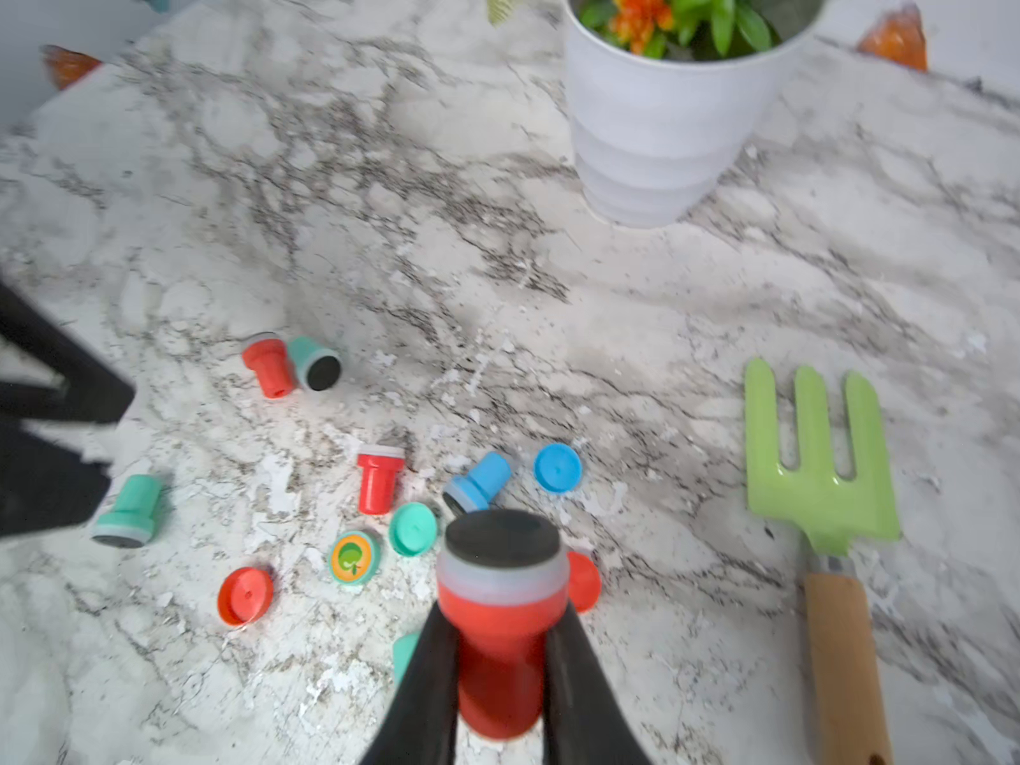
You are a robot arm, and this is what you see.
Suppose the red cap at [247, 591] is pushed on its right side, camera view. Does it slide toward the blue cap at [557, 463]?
no

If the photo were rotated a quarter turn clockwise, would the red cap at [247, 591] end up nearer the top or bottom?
top

